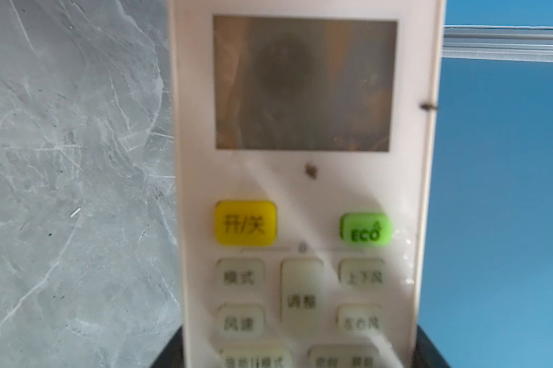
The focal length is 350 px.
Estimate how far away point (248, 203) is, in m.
0.07
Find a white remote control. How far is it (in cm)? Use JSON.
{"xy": [307, 9], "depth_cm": 6.8}
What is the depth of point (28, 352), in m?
0.26
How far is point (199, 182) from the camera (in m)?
0.07
